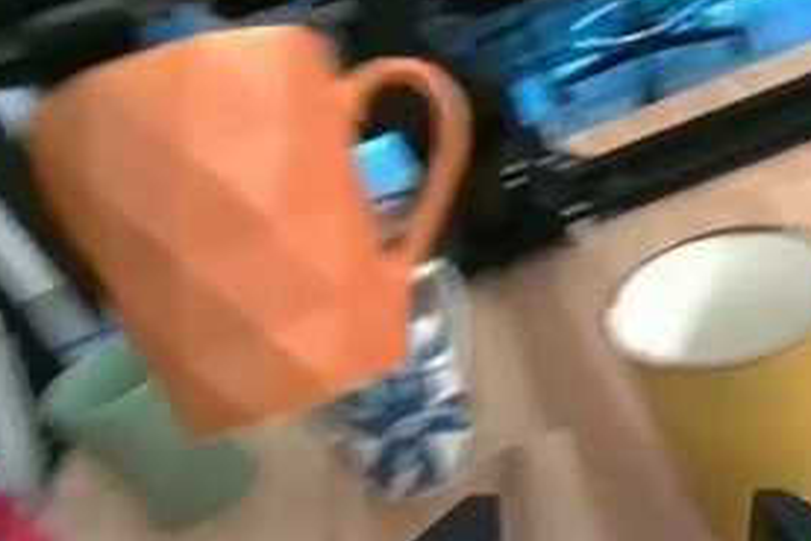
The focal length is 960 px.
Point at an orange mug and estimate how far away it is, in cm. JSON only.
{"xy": [192, 142], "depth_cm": 24.1}
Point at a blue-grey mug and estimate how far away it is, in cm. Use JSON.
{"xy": [401, 416], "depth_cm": 48.4}
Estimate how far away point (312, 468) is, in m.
0.58
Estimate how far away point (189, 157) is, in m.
0.24
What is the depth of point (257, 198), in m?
0.25
